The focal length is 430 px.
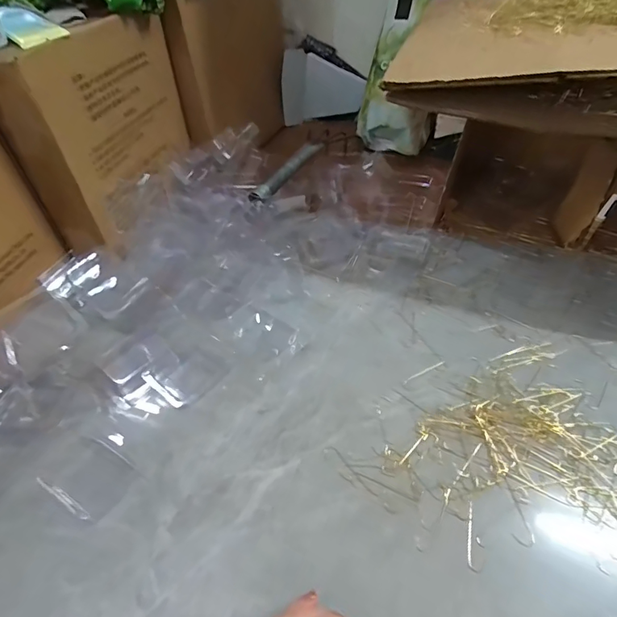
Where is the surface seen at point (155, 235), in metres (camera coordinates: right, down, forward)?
(-0.219, -0.104, 0.612)

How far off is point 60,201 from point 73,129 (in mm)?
99

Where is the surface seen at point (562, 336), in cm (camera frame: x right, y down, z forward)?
(29.0, 3.2, 48.9)

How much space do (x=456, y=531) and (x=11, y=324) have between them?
50.7cm

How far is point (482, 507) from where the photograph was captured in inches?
14.21

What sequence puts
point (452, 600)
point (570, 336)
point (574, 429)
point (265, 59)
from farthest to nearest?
1. point (265, 59)
2. point (570, 336)
3. point (574, 429)
4. point (452, 600)

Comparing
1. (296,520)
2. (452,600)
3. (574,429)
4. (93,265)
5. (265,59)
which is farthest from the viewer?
(265,59)

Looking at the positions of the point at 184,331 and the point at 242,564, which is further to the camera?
the point at 184,331

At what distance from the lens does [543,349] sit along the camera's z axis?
477 millimetres

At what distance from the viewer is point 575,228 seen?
58.8cm

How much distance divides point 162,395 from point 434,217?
1.483 ft

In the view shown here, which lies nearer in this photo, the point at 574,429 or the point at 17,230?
the point at 574,429

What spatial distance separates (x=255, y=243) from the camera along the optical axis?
1.934ft

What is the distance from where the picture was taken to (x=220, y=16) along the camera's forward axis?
70.1 cm

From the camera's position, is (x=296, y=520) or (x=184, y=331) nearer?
(x=296, y=520)

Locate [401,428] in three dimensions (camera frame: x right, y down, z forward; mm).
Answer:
(90, 115, 414)

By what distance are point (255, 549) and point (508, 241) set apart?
514mm

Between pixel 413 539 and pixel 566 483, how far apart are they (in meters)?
0.143

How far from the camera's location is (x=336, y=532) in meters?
0.352

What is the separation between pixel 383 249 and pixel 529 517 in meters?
0.368

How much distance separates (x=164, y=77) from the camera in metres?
0.660

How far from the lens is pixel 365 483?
37.8 cm

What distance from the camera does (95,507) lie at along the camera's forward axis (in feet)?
1.248
